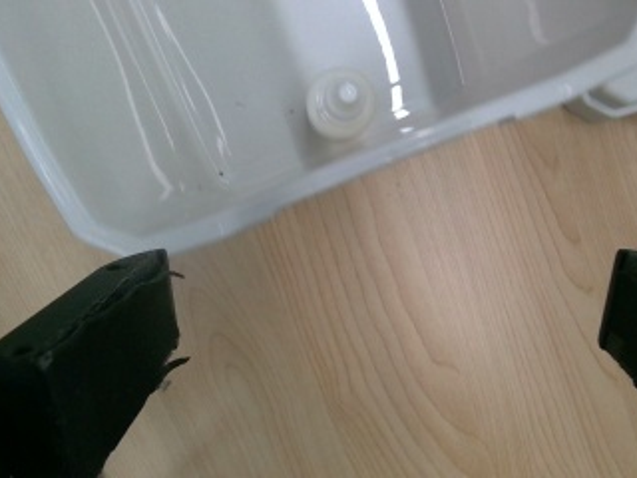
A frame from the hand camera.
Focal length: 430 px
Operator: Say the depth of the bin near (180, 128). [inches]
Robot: 9.4 inches.
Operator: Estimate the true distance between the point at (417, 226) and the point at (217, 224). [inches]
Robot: 6.1 inches.
